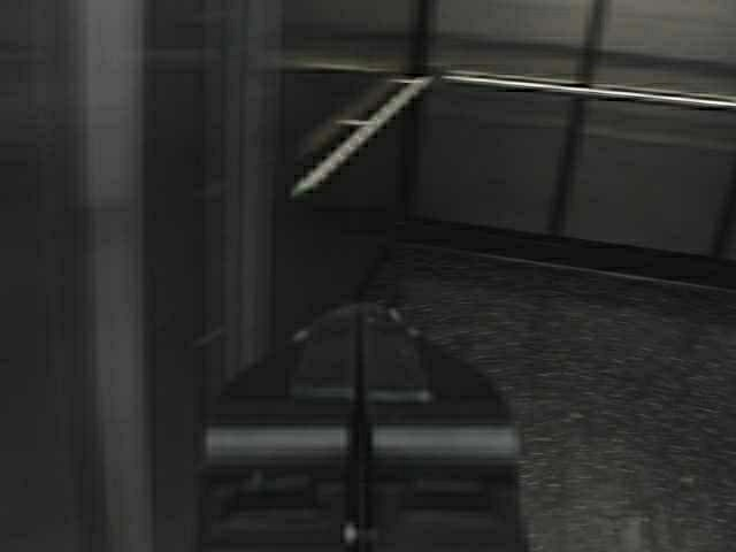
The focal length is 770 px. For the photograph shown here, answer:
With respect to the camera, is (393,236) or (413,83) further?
(393,236)

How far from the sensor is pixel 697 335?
227.9 cm

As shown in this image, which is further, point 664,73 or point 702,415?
point 664,73

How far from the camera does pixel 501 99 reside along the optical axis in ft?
8.279

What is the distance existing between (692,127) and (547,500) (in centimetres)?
139.0

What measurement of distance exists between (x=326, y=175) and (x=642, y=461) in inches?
38.08

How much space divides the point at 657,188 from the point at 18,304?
2437 mm

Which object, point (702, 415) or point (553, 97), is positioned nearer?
point (702, 415)

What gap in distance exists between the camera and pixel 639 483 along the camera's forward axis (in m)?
1.686

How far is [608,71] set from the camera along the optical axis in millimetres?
2395

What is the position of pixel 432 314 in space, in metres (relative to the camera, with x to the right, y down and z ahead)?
(0.187, 0.044, 2.313)

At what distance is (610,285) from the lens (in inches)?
100.35

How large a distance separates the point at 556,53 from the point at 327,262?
1.094 metres

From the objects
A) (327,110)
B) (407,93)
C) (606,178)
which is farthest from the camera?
(606,178)

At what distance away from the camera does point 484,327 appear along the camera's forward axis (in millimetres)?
2263

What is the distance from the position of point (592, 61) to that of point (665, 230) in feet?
2.023

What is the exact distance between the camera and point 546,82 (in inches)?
96.69

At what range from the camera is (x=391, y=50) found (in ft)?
7.036

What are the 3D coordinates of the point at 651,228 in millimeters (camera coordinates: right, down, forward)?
(943, -242, 2580)

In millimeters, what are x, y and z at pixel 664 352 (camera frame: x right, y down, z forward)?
(833, 150, 2180)

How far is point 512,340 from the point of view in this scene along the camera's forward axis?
2195 mm

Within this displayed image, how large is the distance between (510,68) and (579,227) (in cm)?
59.1

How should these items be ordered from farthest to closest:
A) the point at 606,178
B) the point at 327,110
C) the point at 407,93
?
1. the point at 606,178
2. the point at 407,93
3. the point at 327,110
